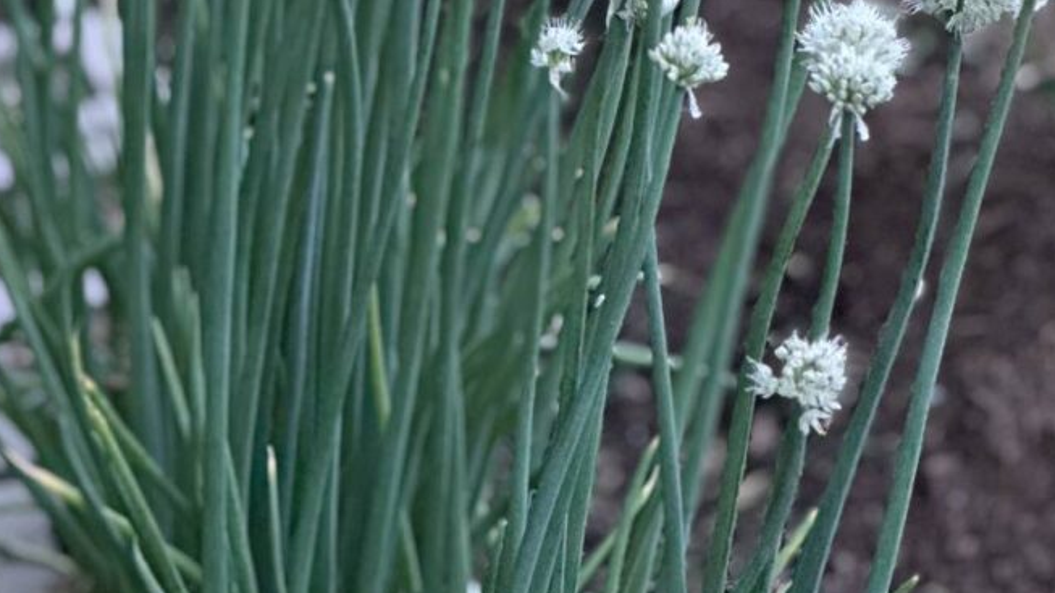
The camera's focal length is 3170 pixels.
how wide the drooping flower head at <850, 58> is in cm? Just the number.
3.4
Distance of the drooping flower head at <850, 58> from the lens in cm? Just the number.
104.7
